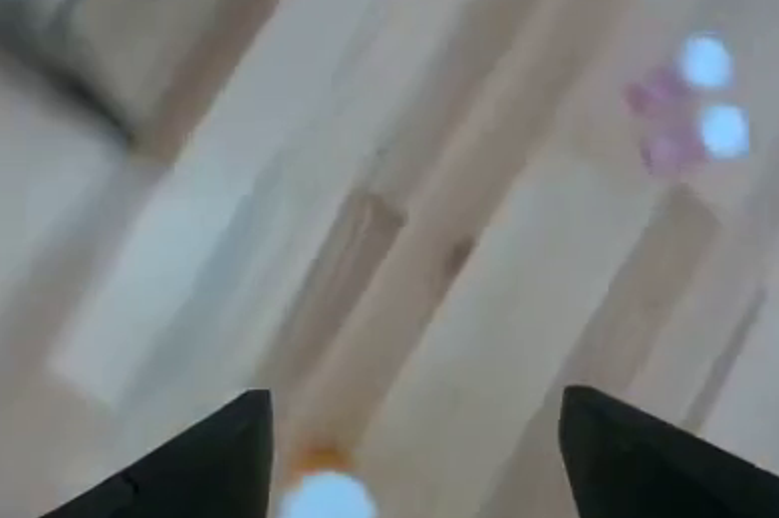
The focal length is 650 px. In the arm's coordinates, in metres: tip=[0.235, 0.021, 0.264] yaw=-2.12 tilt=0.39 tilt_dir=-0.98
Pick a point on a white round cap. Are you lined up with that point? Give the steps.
White round cap: at (723, 119)
Spot straight below the gripper: (297, 341)
Gap right in the image ≈ 0.228 m
Gap up in the image ≈ 0.121 m
Image right, in the arm's axes = (cos(yaw), sin(yaw)) = (cos(-2.12), sin(-2.12)) = (-0.522, -0.853)
Image up, in the arm's axes = (-sin(yaw), cos(yaw)) = (0.853, -0.522)
Move = gap right × image right + gap up × image up = 0.228 × (-0.522, -0.853) + 0.121 × (0.853, -0.522) = (-0.016, -0.258) m
Target = tip + move = (0.235, 0.021) + (-0.016, -0.258) = (0.219, -0.237) m
Length of the move = √((-0.016)² + (-0.258)²) = 0.258 m
Lined up (within 0.02 m)? 0.258 ≥ 0.02, so no
